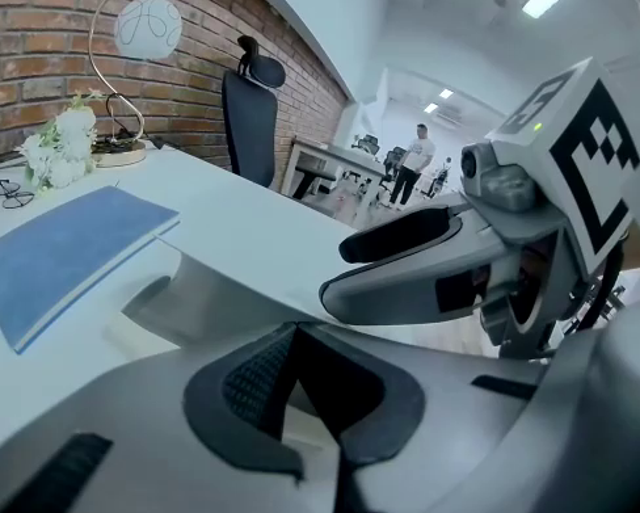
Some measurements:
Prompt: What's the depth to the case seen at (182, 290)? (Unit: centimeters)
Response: 14.6 centimeters.

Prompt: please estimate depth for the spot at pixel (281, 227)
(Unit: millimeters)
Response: 286 millimeters.

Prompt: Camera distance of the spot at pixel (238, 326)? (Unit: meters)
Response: 0.150 meters.

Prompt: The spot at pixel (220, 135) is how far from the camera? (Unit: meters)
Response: 0.759 meters.

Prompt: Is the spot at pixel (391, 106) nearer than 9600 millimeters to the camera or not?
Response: Yes.

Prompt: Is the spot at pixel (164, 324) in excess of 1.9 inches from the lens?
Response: Yes.

